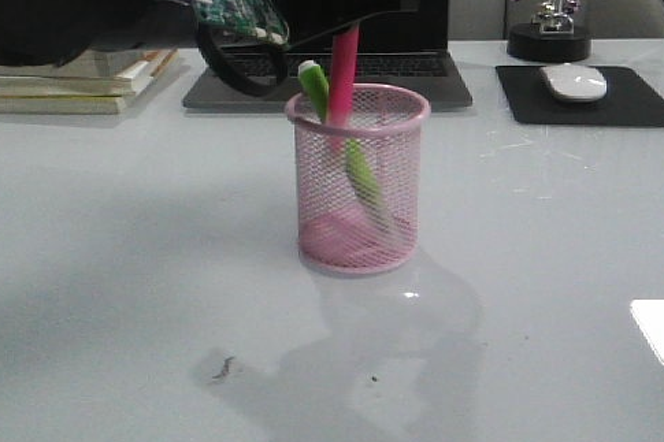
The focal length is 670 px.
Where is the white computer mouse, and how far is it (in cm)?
(574, 82), 70.5 cm
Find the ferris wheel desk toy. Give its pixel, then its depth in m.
(552, 34), 0.878 m
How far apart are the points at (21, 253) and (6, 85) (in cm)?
31.5
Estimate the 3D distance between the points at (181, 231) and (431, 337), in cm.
20.3
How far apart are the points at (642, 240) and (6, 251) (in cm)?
43.5
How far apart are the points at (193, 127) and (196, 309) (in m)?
0.31
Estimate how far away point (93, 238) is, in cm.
47.3
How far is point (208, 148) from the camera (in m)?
0.62
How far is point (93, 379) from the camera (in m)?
0.34
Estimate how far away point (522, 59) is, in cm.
87.2
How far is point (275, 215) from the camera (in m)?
0.50
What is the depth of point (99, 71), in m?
0.68
